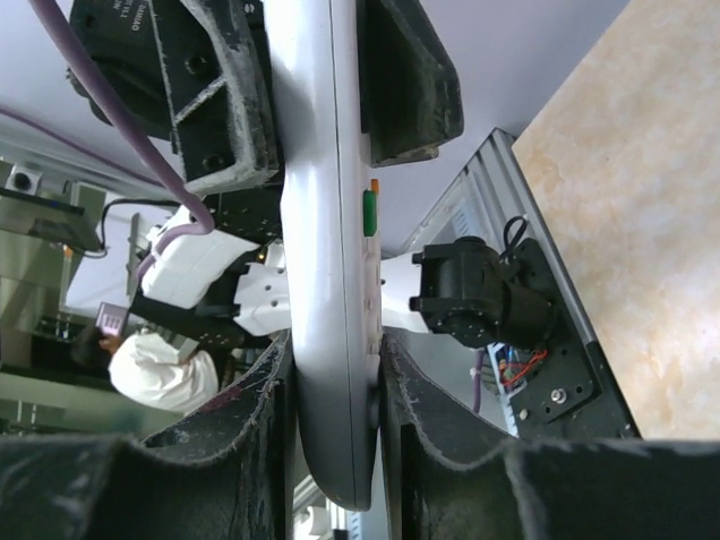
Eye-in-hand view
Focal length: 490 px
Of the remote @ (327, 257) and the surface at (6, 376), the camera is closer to the remote @ (327, 257).
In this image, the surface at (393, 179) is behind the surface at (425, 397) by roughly 66.0 centimeters.
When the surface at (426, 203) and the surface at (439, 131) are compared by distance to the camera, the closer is the surface at (439, 131).
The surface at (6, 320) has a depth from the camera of 380.0 centimeters.
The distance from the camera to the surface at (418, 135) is 11.0 centimeters.
